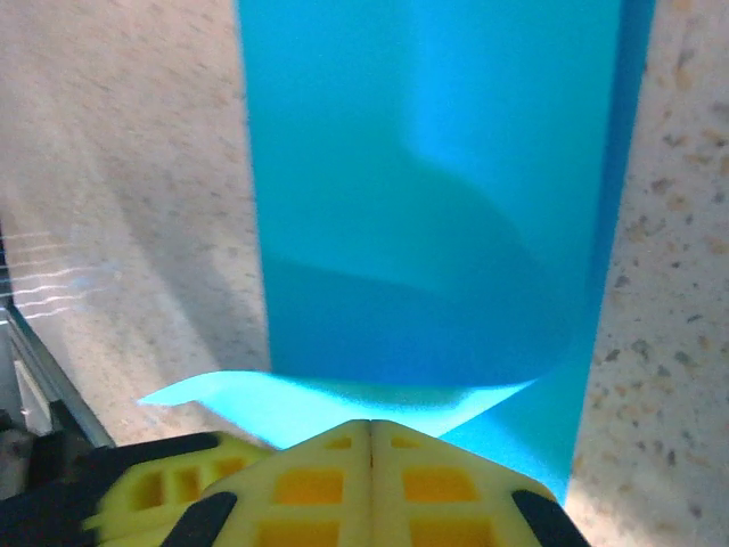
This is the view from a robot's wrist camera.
How far is pixel (635,488) from where the picture was taken? Use inches.
3.2 inches
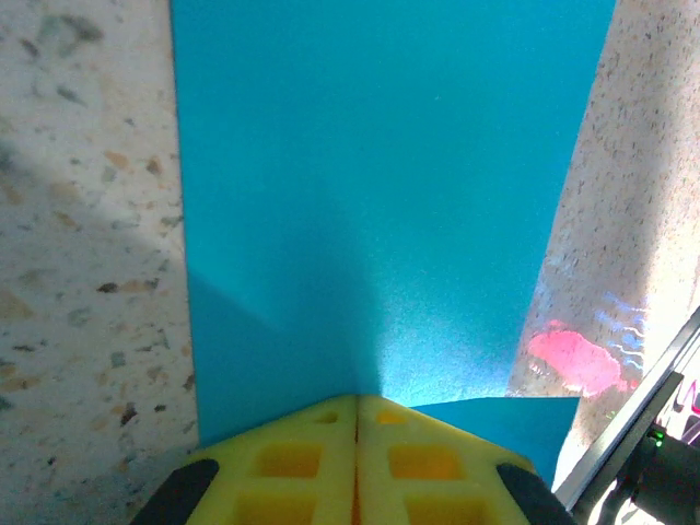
How far is the speckled table located at (77,273) from where the picture was taken? Use inches.
2.0 inches
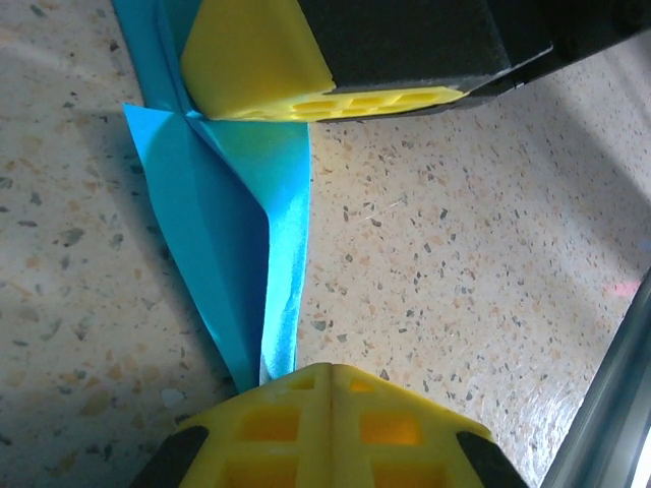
How far is pixel (226,85) from where the picture was taken? Use inches.
3.4 inches
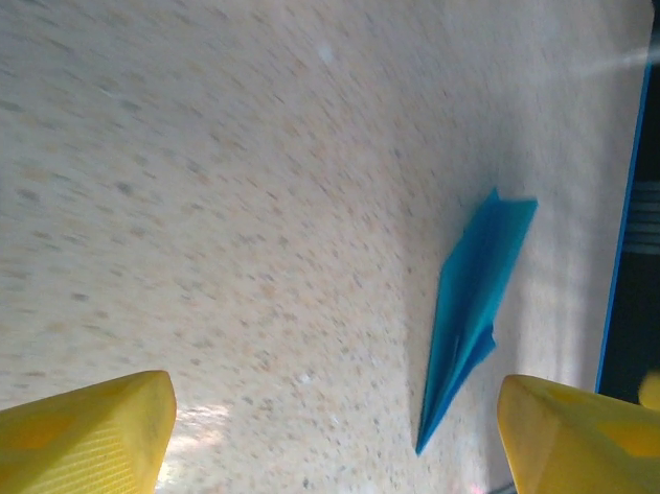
How far is pixel (237,295) from where the picture was taken? Use inches.
7.0 inches
